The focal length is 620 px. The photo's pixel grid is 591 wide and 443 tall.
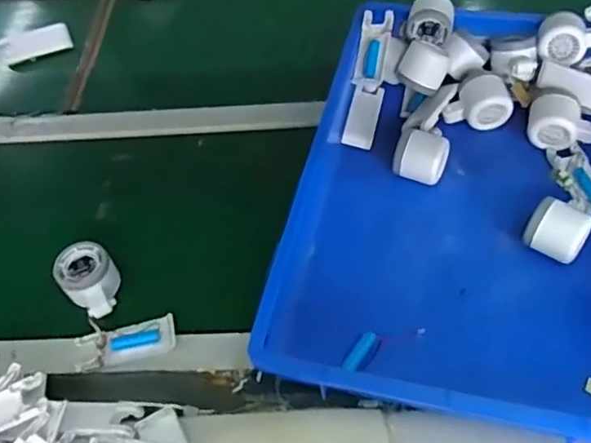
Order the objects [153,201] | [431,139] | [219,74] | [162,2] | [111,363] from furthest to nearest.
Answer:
1. [162,2]
2. [219,74]
3. [153,201]
4. [431,139]
5. [111,363]

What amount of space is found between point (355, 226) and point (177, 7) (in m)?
0.531

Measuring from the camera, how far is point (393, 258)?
69.6cm

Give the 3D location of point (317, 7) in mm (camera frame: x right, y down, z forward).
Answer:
(33, -324, 932)

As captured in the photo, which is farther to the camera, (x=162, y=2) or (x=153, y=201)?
(x=162, y=2)

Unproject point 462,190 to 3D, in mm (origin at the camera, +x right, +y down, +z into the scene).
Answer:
(204, -38, 747)

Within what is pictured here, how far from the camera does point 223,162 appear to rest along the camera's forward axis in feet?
2.772

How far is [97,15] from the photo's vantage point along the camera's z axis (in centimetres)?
102.7

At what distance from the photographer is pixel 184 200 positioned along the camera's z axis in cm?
83.4

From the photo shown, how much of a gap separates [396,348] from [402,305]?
0.054 metres

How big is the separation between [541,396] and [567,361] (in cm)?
5.3

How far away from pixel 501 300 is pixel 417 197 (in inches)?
6.53

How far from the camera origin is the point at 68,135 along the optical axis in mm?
881

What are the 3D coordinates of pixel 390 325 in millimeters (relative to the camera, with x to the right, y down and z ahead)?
(98, 107, 635)

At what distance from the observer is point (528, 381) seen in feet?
1.923

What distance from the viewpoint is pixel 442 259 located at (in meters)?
0.692

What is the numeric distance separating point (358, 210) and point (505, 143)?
209 mm

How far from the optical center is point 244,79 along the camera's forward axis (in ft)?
2.960

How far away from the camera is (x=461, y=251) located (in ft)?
2.280

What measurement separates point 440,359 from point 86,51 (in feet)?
2.324

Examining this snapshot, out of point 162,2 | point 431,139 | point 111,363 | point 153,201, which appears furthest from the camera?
point 162,2

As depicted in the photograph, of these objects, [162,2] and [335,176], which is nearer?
[335,176]
